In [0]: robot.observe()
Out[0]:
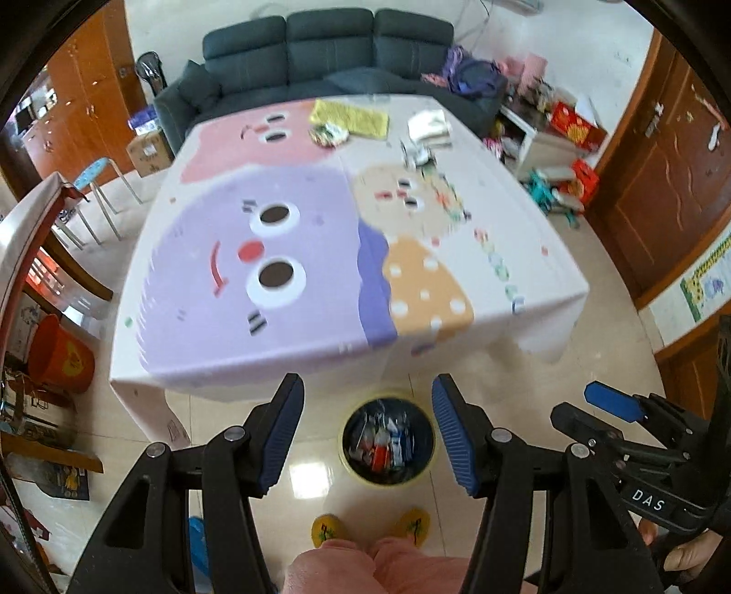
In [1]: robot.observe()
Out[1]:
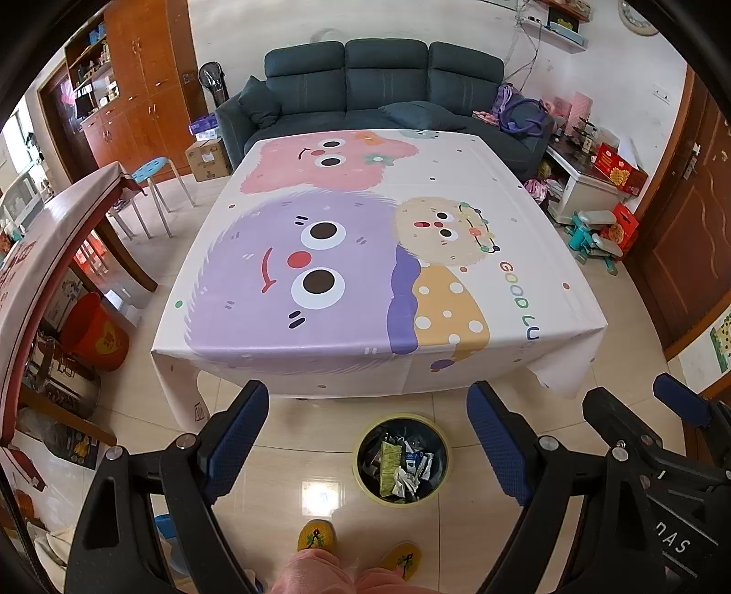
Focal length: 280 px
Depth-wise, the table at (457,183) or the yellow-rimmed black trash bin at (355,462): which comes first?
table
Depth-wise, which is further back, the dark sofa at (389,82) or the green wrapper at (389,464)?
dark sofa
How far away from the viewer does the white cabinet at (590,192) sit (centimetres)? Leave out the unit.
117.8
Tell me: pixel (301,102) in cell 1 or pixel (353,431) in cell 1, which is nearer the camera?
pixel (353,431) in cell 1
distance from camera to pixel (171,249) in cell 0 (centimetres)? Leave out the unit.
30.9
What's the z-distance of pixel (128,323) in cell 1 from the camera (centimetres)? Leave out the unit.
108.7
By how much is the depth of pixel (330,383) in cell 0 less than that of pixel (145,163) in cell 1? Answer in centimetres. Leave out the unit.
136.7
